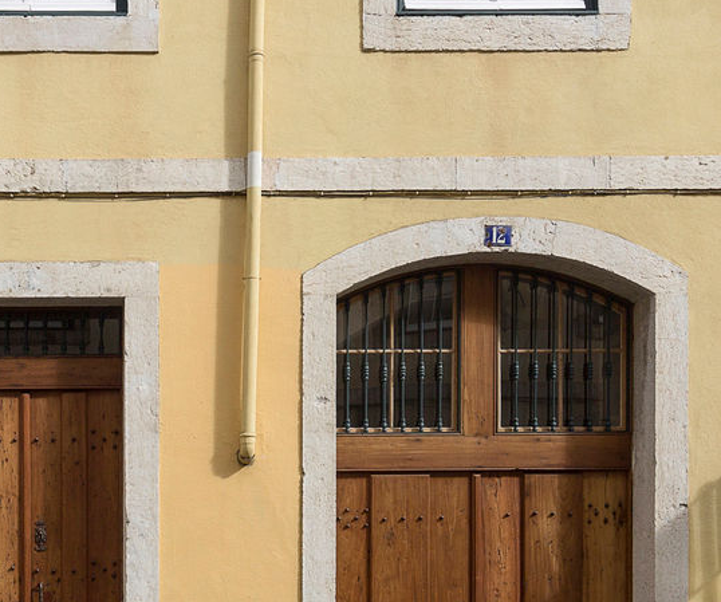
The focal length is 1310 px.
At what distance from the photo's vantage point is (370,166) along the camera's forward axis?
7.77m

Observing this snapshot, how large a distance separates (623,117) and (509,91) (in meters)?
0.69

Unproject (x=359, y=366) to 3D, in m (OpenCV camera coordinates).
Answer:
(0.00, 0.40, 7.94)

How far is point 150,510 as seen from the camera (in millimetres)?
7509

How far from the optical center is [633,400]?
7.96 meters

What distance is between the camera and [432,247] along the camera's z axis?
773cm

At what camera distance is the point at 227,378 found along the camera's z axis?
762cm

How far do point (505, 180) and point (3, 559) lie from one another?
12.2 ft

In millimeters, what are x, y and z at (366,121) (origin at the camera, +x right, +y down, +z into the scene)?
(34, -1047, 7827)

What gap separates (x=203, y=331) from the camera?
7.66 meters

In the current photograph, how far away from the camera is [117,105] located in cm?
779

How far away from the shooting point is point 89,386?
307 inches

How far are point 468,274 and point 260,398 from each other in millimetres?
1493

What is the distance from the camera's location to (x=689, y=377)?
25.3 ft

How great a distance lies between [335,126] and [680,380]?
2510 millimetres

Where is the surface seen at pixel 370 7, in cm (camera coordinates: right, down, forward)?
(6, -171, 788)

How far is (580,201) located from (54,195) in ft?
10.1

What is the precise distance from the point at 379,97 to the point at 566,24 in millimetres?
1181
